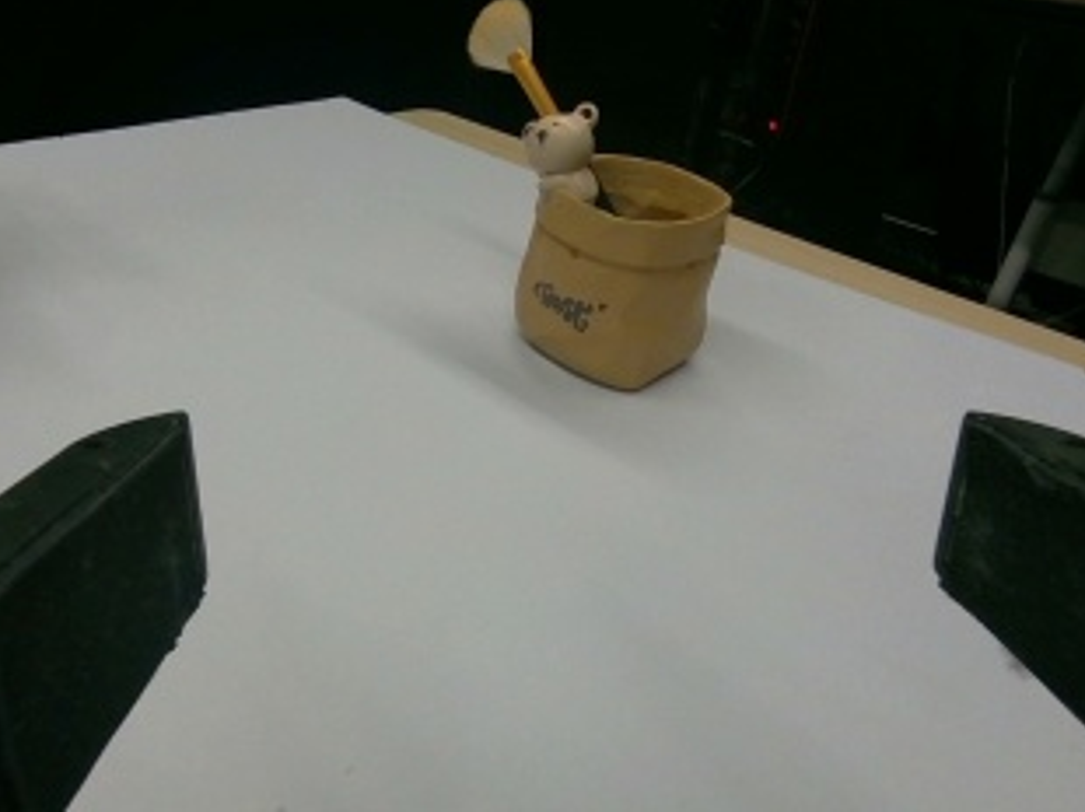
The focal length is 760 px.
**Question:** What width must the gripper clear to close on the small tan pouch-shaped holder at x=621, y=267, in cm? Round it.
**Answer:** 8 cm

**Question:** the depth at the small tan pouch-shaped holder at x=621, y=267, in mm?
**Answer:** 291 mm

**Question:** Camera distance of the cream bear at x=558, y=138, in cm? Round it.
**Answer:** 29 cm

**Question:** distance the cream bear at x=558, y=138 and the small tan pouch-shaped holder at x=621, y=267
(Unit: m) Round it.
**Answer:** 0.06 m

